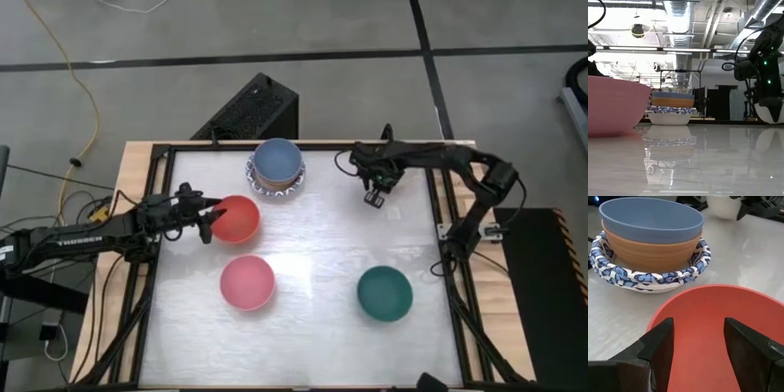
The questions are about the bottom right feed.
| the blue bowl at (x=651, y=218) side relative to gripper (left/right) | left |
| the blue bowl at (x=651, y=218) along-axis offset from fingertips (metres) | 0.25 |
